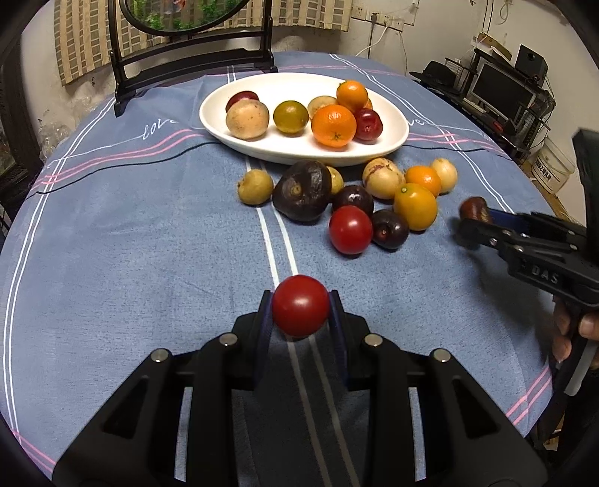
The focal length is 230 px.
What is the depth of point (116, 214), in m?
0.163
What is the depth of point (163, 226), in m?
0.161
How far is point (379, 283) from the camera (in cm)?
14.9
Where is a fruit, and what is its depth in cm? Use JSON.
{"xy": [474, 208], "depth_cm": 15.5}
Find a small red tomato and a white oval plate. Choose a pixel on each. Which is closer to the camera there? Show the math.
Small red tomato: at (300, 305), depth ≈ 10.2 cm
White oval plate: at (299, 155), depth ≈ 17.3 cm
Depths: 10.2 < 17.3
Closer: small red tomato
